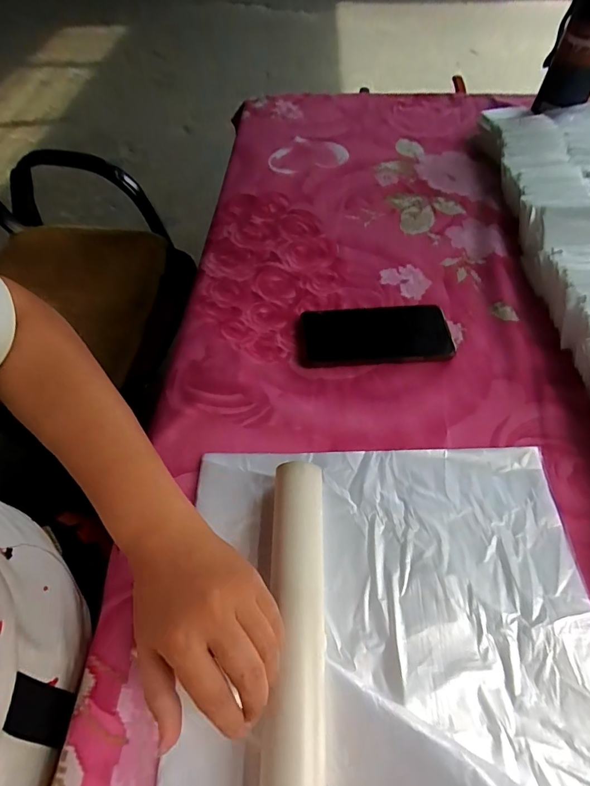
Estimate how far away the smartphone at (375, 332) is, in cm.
45.8
